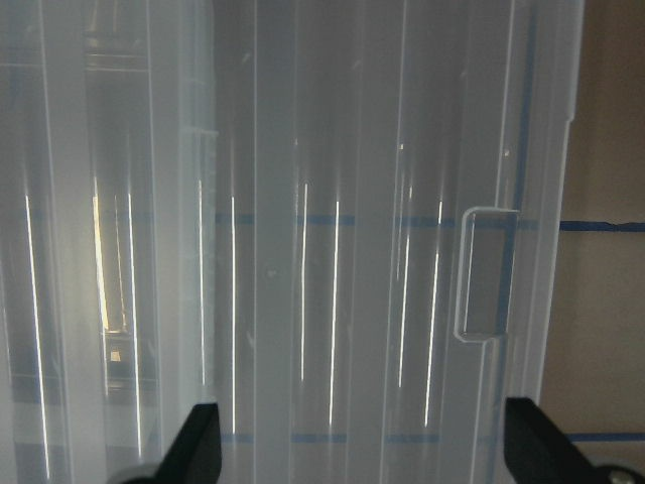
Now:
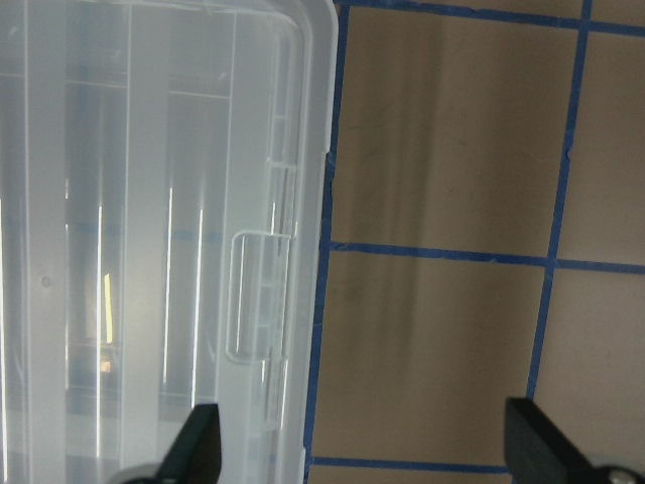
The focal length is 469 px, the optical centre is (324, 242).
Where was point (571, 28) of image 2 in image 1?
out of view
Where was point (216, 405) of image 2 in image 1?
on the gripper
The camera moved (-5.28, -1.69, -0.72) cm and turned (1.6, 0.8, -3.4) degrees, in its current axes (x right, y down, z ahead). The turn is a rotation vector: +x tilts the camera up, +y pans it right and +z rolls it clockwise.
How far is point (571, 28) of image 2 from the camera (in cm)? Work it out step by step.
Match in image 1: out of view, so can't triangulate
Estimated depth ≈ 45.4 cm
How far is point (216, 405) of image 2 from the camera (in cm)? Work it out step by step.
Match in image 1: it moves with the camera, so can't triangulate
Estimated depth ≈ 14.3 cm
